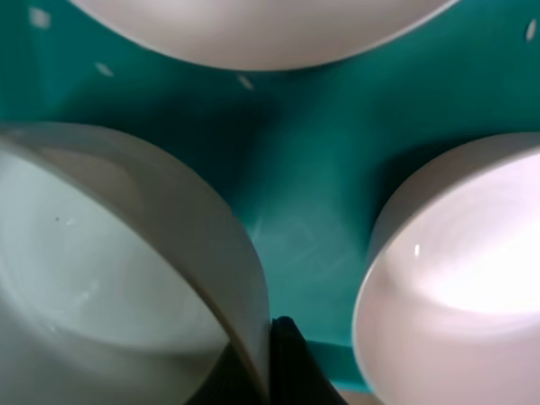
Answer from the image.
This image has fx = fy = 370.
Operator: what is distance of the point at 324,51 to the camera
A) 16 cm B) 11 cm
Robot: B
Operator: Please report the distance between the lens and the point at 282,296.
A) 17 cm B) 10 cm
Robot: A
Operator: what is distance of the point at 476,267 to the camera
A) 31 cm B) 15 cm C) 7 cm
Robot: B
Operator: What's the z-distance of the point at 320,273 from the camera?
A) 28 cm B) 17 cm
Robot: B
